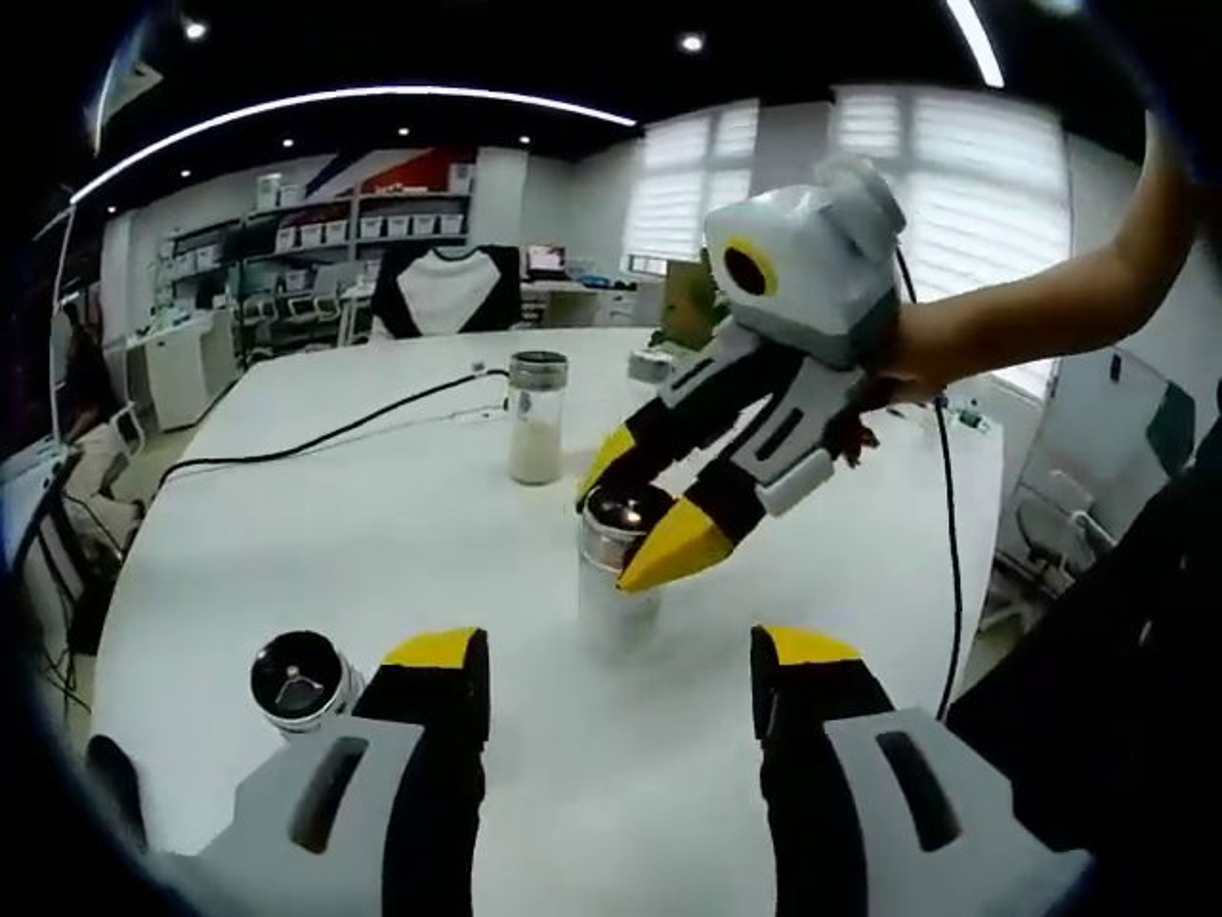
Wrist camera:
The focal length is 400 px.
will need to grip the seasoning bottle located at (537, 371), how wide is it
Approx. 46 millimeters.
Give an estimate of the overall length of the seasoning bottle located at (537, 371).
Approx. 126 millimeters.
How far is the seasoning bottle located at (537, 371) from where the picture was taken?
Approx. 342 millimeters.
